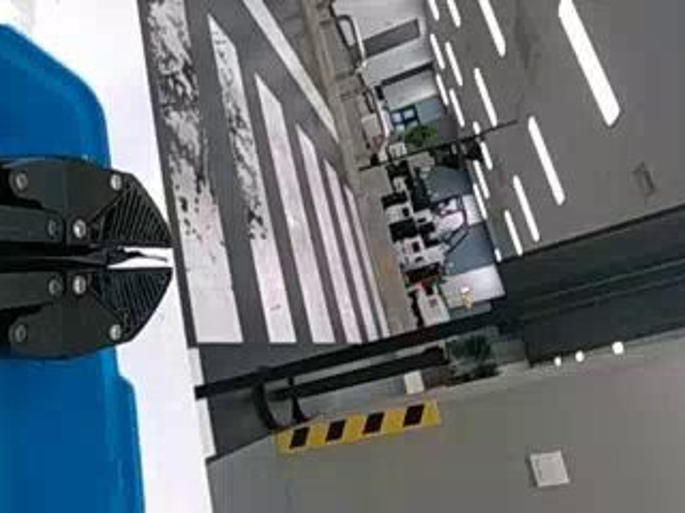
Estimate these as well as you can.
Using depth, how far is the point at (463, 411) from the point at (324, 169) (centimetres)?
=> approx. 370.0 centimetres
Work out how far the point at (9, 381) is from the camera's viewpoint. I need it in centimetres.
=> approx. 25.6 centimetres
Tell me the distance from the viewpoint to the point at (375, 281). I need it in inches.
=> approx. 256.5 inches
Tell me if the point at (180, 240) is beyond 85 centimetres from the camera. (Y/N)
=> Y
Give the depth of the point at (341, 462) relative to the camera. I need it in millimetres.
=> approx. 2176 millimetres
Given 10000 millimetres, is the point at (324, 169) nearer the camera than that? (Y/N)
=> Y
